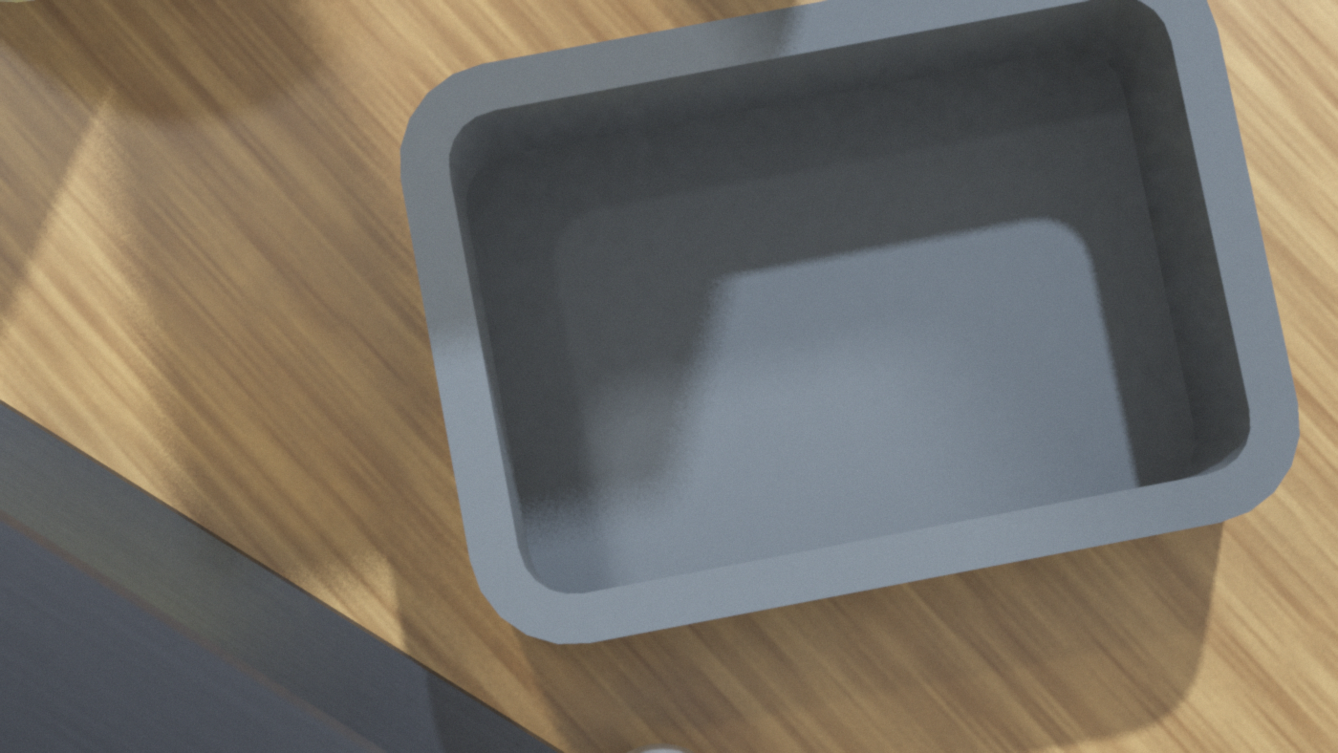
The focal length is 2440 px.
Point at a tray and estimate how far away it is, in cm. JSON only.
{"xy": [841, 303], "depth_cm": 38.3}
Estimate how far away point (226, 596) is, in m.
0.372
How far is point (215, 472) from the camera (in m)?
0.382
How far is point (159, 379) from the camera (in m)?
0.384
